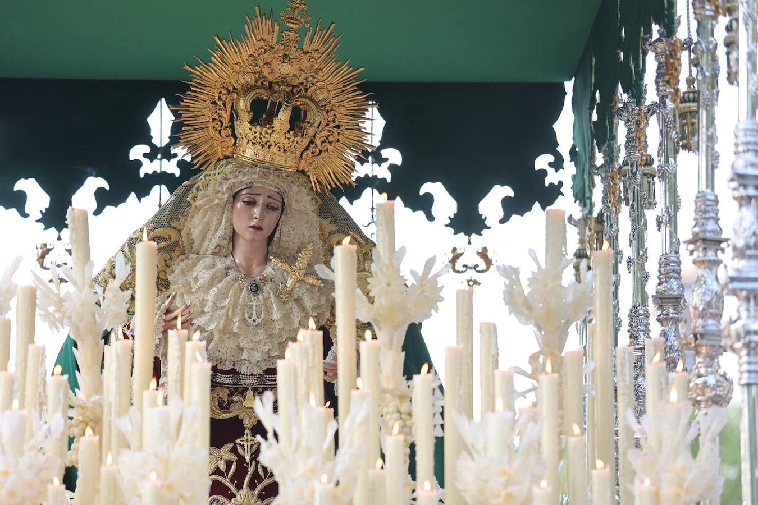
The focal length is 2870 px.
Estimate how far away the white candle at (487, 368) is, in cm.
633.7
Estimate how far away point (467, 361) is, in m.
6.406
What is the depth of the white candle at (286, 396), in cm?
530.8
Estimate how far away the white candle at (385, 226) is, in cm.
609.5
